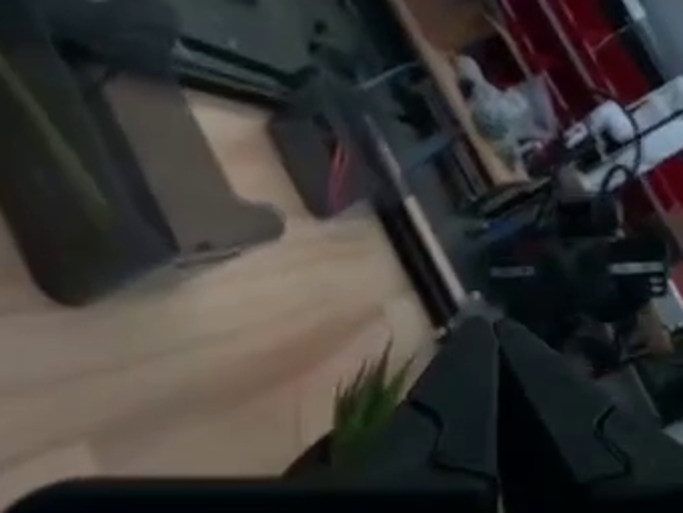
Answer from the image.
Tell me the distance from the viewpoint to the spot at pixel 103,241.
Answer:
36.2 centimetres
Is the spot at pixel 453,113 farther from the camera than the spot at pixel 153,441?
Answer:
Yes
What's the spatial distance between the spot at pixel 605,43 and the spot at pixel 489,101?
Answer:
234.8 centimetres
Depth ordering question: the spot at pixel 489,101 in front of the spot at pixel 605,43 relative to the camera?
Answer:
Yes
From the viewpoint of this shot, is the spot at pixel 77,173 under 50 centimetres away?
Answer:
Yes
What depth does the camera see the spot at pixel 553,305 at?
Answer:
62.7 centimetres
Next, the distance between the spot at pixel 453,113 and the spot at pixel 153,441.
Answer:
215.6 centimetres
